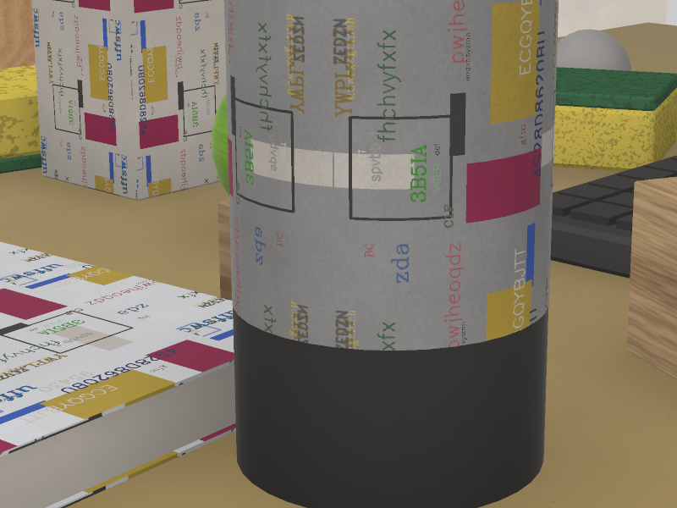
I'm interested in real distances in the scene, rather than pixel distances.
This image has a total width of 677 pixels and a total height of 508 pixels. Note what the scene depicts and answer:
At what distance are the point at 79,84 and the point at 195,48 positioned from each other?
0.164 ft

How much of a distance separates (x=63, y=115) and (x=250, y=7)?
333 millimetres

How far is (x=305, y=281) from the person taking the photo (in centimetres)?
34.7

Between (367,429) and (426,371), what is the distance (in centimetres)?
1.9

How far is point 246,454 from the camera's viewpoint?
37.6 centimetres

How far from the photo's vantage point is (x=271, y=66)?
0.34m

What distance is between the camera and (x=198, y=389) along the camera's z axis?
1.296ft

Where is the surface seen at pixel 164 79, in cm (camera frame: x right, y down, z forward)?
(-7.0, -7.0, 63.5)

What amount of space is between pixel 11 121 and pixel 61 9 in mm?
63

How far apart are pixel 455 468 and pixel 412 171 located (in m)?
0.07

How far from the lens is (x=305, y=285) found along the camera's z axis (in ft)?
1.14

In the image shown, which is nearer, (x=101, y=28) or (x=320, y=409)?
(x=320, y=409)

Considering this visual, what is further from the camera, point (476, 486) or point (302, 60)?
point (476, 486)

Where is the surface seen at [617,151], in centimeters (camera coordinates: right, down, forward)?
(11.9, -4.4, 67.8)

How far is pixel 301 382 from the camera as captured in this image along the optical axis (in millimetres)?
354

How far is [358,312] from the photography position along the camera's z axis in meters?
0.34

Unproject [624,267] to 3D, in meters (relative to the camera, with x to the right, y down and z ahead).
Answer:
(0.096, 0.004, 0.530)

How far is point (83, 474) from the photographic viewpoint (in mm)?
368

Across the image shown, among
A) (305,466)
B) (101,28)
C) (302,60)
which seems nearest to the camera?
(302,60)

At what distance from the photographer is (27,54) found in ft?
3.51

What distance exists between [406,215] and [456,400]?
45 millimetres

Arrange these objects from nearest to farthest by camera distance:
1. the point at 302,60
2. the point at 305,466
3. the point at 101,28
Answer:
1. the point at 302,60
2. the point at 305,466
3. the point at 101,28
